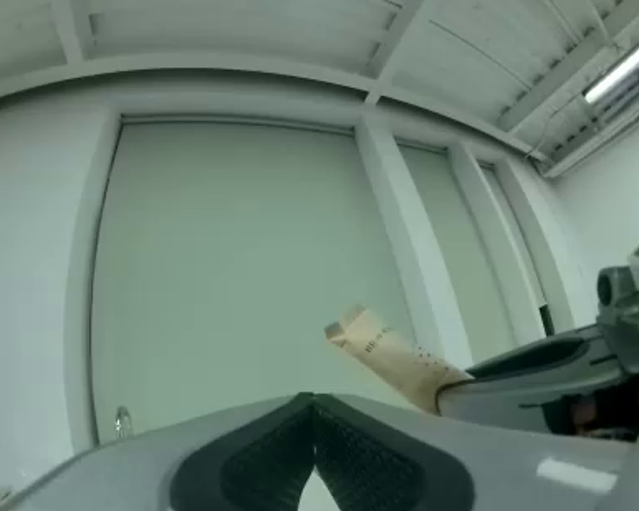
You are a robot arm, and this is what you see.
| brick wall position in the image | Not in this picture. |
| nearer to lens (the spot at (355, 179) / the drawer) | Not found. |
| tube position in the image | (379, 349) |
